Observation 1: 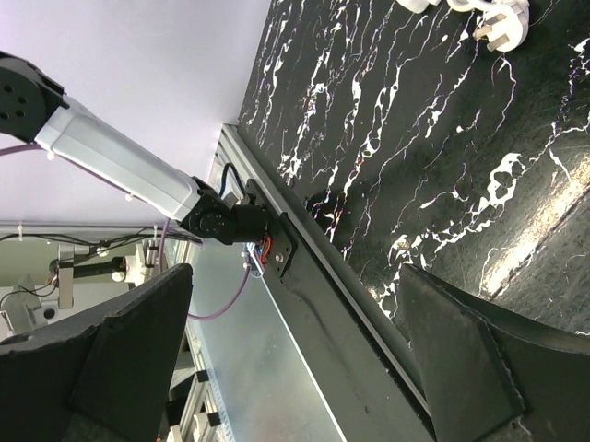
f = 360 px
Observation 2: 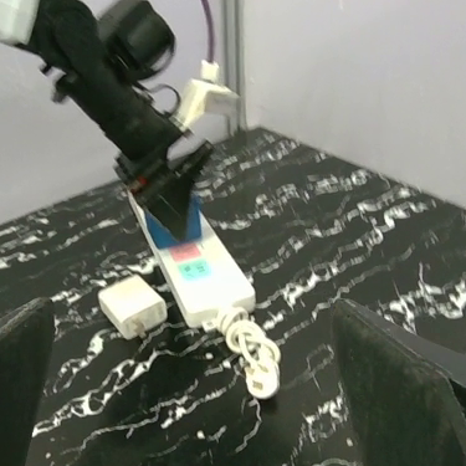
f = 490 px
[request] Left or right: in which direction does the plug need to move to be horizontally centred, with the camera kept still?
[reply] right
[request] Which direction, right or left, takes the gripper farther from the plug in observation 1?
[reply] left
